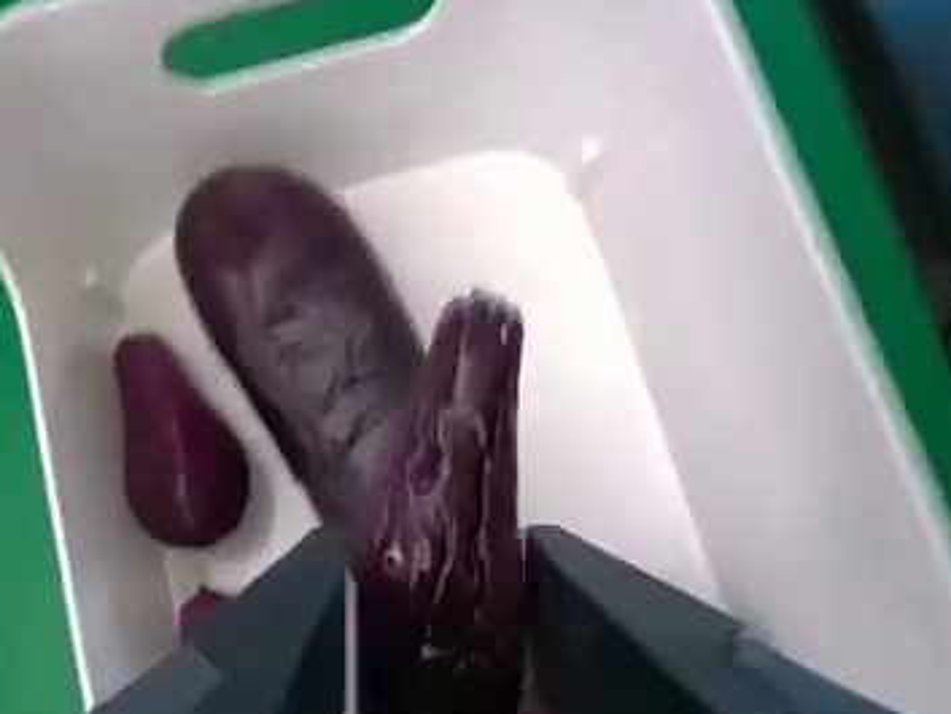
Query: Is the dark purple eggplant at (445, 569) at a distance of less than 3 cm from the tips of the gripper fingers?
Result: yep
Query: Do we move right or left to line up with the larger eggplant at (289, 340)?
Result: left
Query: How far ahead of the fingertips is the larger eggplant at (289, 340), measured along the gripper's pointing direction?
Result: approx. 8.0 cm
